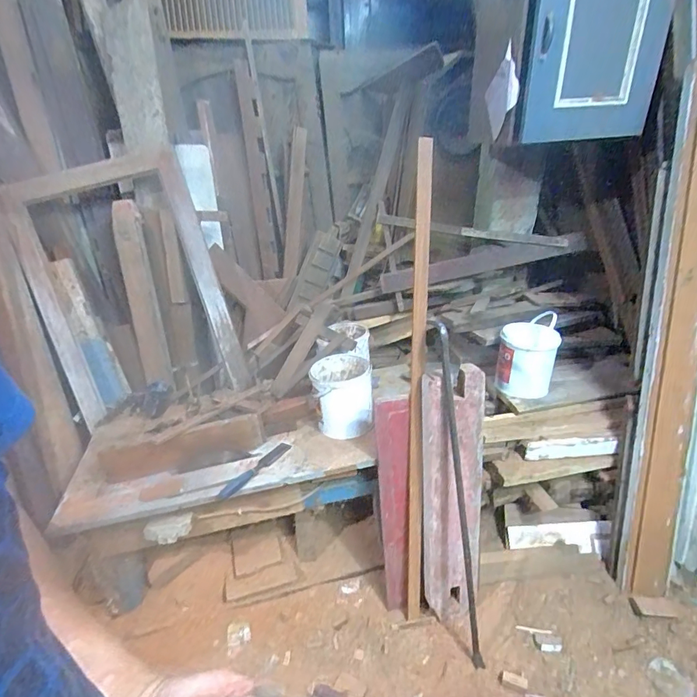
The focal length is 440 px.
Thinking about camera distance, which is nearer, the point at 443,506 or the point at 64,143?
the point at 443,506

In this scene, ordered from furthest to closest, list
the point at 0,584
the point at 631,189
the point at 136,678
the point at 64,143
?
the point at 64,143
the point at 631,189
the point at 136,678
the point at 0,584

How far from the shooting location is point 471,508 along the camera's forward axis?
120.8cm

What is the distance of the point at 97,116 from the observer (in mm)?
1808

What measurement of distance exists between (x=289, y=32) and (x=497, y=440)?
2.181 metres

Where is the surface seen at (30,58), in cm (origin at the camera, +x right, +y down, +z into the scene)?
(-130.9, -119.2, 182.4)

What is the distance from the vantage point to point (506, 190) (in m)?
1.801

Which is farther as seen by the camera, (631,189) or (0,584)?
(631,189)

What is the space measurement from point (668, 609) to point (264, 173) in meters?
2.207

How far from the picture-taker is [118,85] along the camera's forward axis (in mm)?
1789

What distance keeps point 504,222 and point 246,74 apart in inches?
50.13

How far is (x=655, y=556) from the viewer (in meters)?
1.401

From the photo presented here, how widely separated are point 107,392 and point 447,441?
1363mm

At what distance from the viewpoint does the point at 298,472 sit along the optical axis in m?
1.185

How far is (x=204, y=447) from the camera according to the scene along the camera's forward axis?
48.64 inches

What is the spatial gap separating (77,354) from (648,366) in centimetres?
201.4

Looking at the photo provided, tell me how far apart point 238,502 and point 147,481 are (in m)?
0.249

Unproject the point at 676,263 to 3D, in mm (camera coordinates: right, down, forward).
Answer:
(923, -239, 1249)

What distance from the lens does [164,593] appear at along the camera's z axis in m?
1.331

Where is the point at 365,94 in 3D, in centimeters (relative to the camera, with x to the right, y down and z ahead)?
(8.1, -124.5, 217.1)

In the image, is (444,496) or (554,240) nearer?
(444,496)

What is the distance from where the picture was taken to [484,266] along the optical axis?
180.3 cm

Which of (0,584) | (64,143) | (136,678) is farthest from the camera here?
(64,143)
